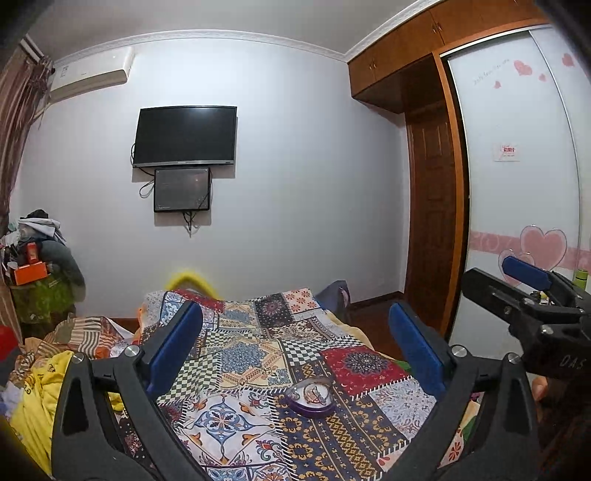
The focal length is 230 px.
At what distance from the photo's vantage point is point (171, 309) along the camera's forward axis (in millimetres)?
687

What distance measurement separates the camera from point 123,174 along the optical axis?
1.19 metres

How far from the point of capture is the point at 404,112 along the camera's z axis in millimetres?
1946

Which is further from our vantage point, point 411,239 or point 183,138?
point 411,239

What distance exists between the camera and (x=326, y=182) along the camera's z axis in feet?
5.86

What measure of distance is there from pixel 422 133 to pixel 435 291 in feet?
4.96

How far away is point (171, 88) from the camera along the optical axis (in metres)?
1.22

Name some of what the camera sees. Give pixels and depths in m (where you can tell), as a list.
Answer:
- white wardrobe [517,185]
- wooden door [432,222]: 1.818 m
- wall-mounted TV [185,137]: 1.274 m
- patchwork bedspread [259,355]: 0.519 m
- purple heart-shaped jewelry box [311,400]: 0.344 m

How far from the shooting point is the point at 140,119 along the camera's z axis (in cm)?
112.1

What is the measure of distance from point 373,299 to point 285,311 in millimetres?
1500

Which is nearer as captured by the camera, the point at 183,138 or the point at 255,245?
the point at 183,138

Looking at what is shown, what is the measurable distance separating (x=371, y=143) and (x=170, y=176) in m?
1.72

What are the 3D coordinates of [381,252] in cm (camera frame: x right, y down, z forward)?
(82.9, 13.3, 210.2)

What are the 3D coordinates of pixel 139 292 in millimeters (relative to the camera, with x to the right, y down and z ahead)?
(-1128, 385, 1315)

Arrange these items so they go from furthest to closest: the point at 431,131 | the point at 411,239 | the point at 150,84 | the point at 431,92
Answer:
the point at 411,239, the point at 431,131, the point at 431,92, the point at 150,84

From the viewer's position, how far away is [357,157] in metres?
1.87

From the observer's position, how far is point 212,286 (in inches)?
60.24

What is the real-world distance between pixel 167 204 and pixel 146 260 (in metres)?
0.43
